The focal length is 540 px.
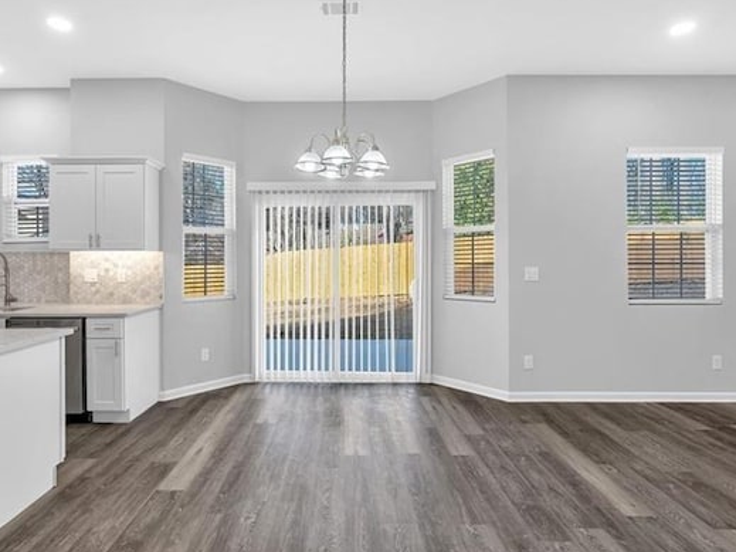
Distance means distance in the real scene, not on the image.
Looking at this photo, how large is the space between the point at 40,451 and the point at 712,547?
342cm

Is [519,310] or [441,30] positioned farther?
[519,310]

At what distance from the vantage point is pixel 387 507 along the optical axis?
2897 millimetres

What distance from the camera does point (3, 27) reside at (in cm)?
399

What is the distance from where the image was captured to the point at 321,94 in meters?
5.63

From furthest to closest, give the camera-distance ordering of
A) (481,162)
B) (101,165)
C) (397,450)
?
(481,162), (101,165), (397,450)

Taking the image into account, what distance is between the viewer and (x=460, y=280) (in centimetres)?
573

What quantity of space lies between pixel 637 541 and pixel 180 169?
15.2ft

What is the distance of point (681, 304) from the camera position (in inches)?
207

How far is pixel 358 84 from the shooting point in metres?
5.33

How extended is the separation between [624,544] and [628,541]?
0.04 m

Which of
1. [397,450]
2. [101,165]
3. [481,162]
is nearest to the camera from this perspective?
[397,450]

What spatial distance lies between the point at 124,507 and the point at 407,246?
3877mm

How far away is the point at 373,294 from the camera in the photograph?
5.91 metres

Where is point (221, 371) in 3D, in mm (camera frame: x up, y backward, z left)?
(-999, -5604, 1540)

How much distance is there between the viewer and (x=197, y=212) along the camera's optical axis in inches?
215

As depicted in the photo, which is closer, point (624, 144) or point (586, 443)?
point (586, 443)

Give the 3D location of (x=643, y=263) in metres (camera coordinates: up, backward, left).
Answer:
(0.12, -5.33, -2.64)

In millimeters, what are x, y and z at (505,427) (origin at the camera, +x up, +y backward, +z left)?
(-1205, -4359, -1087)

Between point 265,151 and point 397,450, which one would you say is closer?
point 397,450

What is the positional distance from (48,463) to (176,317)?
7.51 feet

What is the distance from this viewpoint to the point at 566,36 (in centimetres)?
435

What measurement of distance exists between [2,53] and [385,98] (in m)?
3.58
